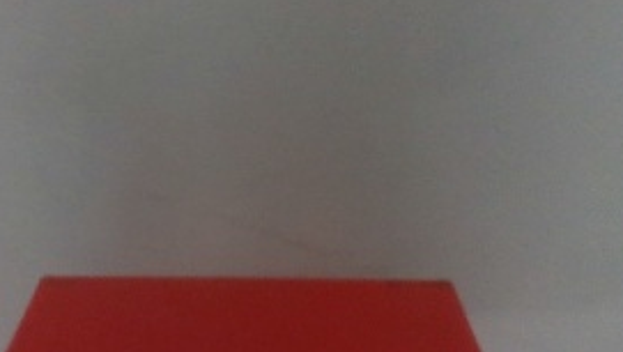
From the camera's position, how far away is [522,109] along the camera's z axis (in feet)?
0.530

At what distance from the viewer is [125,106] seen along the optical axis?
152mm

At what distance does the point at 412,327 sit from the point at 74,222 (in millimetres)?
56

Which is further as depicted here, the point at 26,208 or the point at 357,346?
the point at 26,208

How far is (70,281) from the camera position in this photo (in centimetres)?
13.7

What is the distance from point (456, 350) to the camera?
12.2 centimetres

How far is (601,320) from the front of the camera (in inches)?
6.73

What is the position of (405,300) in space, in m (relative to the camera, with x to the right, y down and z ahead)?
(0.012, 0.016, 0.135)

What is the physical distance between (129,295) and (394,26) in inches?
2.23

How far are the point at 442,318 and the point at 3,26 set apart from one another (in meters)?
0.073

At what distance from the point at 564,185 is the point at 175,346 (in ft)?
0.240

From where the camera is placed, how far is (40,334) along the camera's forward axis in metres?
0.122

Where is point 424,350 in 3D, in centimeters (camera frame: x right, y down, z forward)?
(1.3, 2.0, 12.2)

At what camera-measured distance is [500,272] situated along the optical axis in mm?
168

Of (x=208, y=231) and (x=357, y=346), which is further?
(x=208, y=231)

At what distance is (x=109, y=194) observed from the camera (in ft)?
0.506

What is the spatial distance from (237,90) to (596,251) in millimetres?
62

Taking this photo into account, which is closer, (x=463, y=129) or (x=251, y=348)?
(x=251, y=348)

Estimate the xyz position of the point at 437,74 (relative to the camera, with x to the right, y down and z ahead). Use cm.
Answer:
(1.9, -1.5, 15.9)

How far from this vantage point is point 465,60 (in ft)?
0.521
